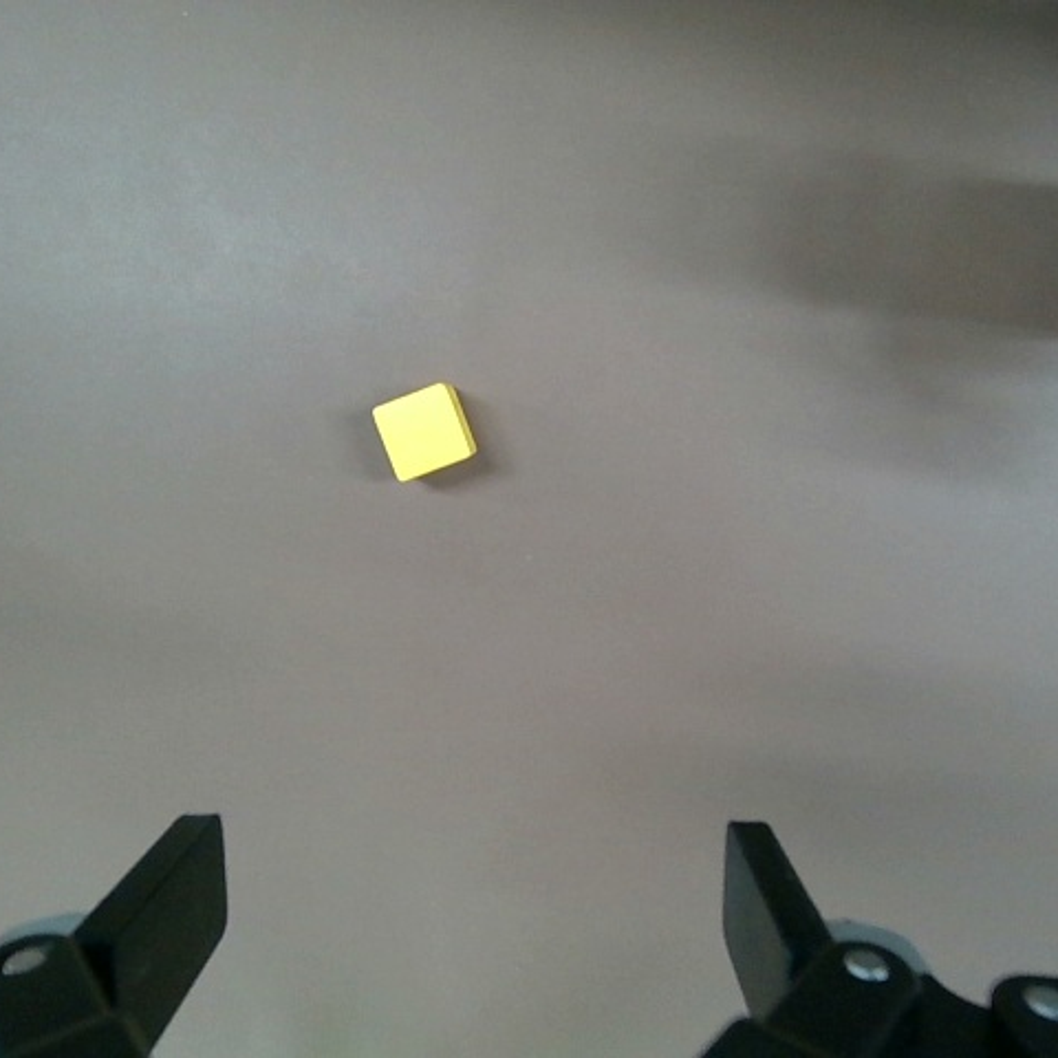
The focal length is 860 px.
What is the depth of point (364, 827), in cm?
62.2
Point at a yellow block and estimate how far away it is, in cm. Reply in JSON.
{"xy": [422, 430], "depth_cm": 53.2}
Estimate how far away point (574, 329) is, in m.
0.569
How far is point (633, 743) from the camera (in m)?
0.608
